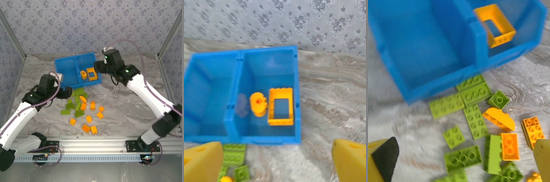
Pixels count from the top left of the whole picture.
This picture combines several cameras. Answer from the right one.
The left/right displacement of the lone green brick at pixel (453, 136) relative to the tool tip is 1.8 cm to the left.
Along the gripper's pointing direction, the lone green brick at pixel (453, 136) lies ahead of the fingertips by 13.9 cm.
